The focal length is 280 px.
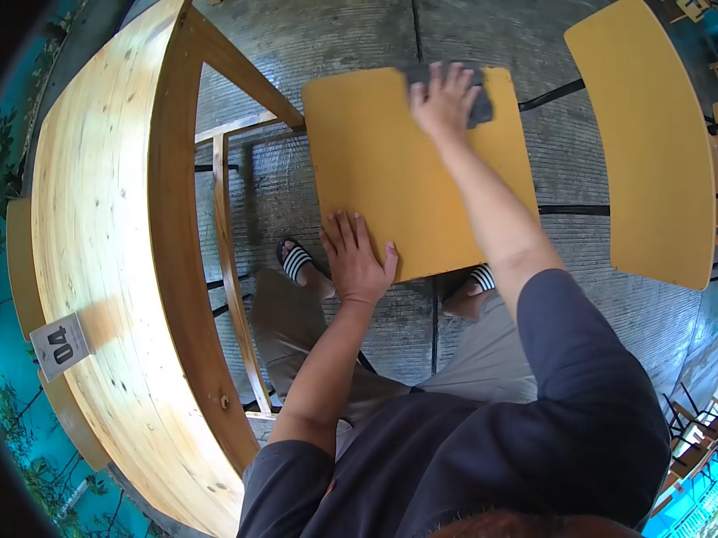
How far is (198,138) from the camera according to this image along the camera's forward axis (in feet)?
2.593

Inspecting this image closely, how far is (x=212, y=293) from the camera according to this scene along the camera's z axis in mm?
1024

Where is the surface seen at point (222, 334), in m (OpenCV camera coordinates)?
(-0.596, 0.280, 1.070)

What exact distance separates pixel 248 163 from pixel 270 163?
9.4cm

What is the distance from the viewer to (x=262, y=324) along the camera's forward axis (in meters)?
0.471

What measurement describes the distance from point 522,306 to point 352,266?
0.977 feet

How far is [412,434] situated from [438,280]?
28.17 inches

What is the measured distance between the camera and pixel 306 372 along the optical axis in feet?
1.134

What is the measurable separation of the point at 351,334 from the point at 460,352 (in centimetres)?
25.0

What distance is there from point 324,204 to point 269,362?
0.309m

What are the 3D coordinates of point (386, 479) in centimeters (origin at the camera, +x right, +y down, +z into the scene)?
(1.9, 19.9, 20.4)

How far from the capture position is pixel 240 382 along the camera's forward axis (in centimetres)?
124.6

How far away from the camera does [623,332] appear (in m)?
0.859

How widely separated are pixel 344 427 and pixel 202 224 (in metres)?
0.915

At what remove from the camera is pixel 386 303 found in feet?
3.192

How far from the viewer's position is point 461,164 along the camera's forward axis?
370 mm

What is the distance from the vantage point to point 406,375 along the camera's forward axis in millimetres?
1021

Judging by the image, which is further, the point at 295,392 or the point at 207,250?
the point at 207,250

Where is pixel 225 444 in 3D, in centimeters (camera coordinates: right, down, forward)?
(-20.2, 25.0, 30.6)
